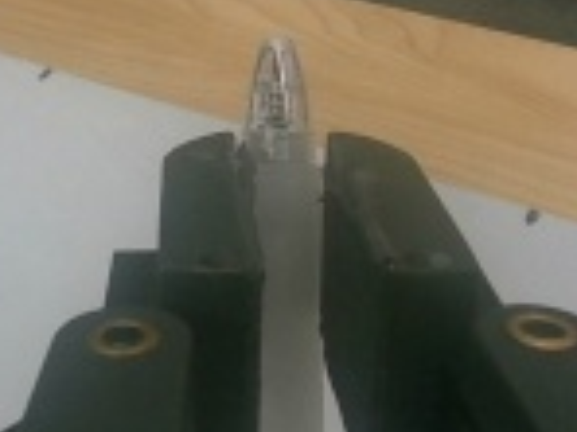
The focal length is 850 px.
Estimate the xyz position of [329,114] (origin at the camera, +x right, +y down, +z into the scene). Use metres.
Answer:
(0.016, -0.041, 0.349)

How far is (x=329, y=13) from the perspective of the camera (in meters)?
0.387

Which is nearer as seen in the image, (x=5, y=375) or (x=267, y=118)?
(x=267, y=118)

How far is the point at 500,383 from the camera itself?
70 millimetres

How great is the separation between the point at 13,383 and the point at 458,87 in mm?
208

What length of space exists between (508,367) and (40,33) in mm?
366

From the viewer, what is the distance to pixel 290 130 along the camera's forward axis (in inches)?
4.06

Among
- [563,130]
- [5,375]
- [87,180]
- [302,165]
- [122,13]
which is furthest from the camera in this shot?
[122,13]

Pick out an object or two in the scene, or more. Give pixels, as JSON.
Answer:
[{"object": "clear white pen", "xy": [286, 107]}]

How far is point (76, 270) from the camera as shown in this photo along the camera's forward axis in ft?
0.945

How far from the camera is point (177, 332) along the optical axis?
7.4cm

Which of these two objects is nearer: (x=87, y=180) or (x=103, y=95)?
(x=87, y=180)

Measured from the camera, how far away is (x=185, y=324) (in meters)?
0.079

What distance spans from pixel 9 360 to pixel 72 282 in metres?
0.033

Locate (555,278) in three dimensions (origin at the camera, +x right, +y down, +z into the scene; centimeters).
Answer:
(8.3, 2.0, 27.2)

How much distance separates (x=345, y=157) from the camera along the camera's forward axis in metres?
0.101

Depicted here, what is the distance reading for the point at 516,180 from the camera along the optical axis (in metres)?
0.321
